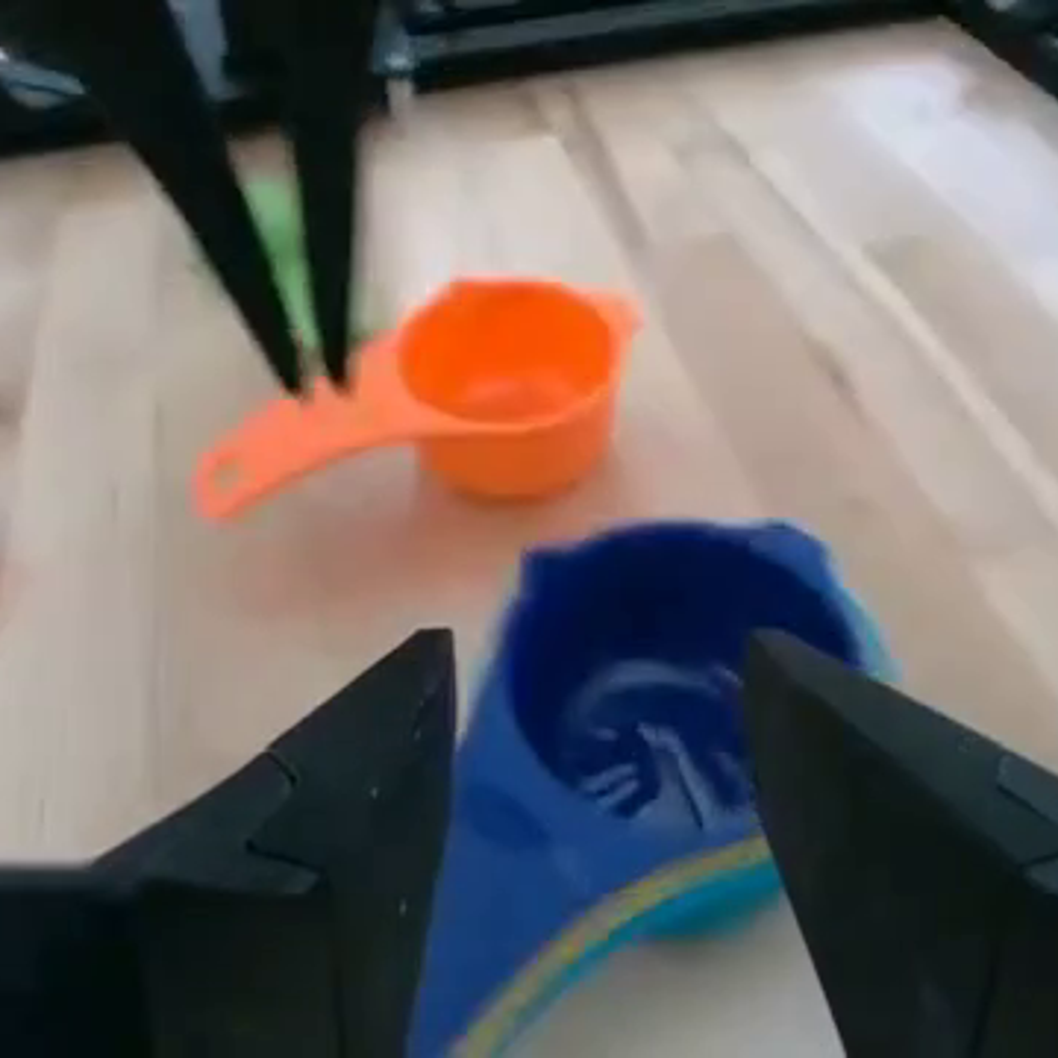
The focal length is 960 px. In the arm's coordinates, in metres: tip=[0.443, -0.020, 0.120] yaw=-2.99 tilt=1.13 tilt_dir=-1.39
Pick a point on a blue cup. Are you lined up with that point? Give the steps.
Blue cup: pixel (609, 853)
Going straight down, the gripper lands at: (599, 941)
Offset right in the image ≈ 0.002 m
Offset up in the image ≈ 0.015 m
Image right, in the arm's axes = (cos(yaw), sin(yaw)) = (cos(-2.99), sin(-2.99)) = (-0.989, -0.151)
Image up, in the arm's axes = (-sin(yaw), cos(yaw)) = (0.151, -0.989)
Move = offset right * image right + offset up * image up = 0.002 * (-0.989, -0.151) + 0.015 * (0.151, -0.989) = (0.000, -0.015) m
New position = tip + move = (0.443, -0.020) + (0.000, -0.015) = (0.443, -0.035) m
Distance to move = sqrt(0.000^2 + (-0.015)^2) = 0.015 m
Lined up (within 0.02 m)? 0.015 < 0.02, so yes
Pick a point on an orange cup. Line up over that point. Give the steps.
Orange cup: pixel (486, 383)
Going straight down, the gripper lands at: (599, 941)
Offset right in the image ≈ -0.028 m
Offset up in the image ≈ 0.196 m
Image right, in the arm's axes = (cos(yaw), sin(yaw)) = (cos(-2.99), sin(-2.99)) = (-0.989, -0.151)
Image up, in the arm's axes = (-sin(yaw), cos(yaw)) = (0.151, -0.989)
Move = offset right * image right + offset up * image up = -0.028 * (-0.989, -0.151) + 0.196 * (0.151, -0.989) = (0.057, -0.190) m
New position = tip + move = (0.443, -0.020) + (0.057, -0.190) = (0.500, -0.210) m
Distance to move = sqrt(0.057^2 + (-0.190)^2) = 0.198 m
Already lined up (within 0.02 m)? 0.198 >= 0.02, so no
